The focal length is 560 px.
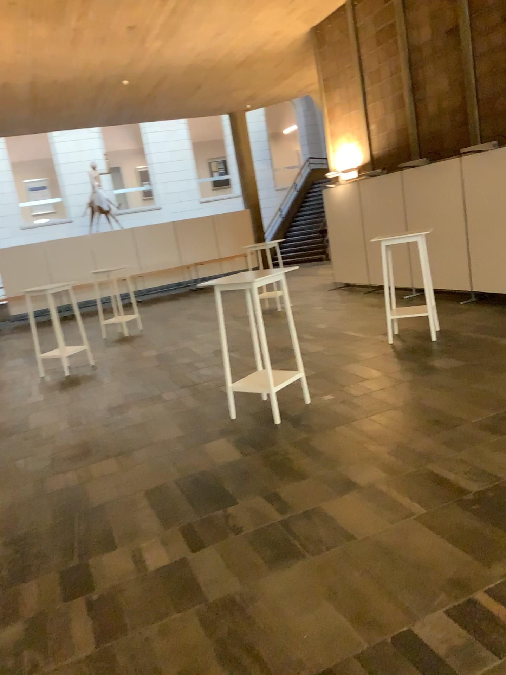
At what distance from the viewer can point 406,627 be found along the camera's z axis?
6.97 feet

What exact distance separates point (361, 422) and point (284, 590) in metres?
1.90

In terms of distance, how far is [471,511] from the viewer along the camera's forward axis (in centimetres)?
278

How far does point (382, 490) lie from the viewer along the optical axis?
3143mm

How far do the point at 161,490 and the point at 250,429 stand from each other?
1.01 metres

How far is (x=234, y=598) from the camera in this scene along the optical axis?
245 centimetres

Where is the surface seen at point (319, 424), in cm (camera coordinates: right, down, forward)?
(51, 71, 424)

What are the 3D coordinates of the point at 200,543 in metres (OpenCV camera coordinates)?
(-0.27, 1.11, 2.92)

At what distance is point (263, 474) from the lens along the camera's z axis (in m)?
3.59

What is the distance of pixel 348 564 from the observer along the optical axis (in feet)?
8.36

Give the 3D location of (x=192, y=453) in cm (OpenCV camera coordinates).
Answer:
(-43, 90, 411)

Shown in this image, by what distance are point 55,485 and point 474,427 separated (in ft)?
9.54

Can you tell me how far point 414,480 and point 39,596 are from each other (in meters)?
2.06

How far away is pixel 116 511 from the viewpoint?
342 cm

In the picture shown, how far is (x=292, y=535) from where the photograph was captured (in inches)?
112

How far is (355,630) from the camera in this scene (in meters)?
2.15

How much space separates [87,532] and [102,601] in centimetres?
70
